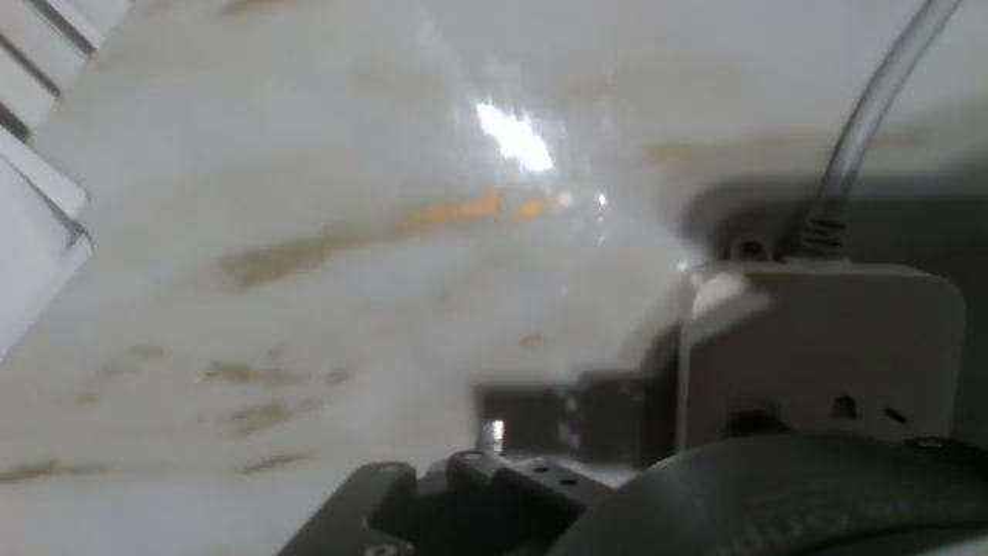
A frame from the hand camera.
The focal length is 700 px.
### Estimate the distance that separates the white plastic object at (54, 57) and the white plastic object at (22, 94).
2.0 centimetres.

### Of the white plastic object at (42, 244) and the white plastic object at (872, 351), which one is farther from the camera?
The white plastic object at (42, 244).

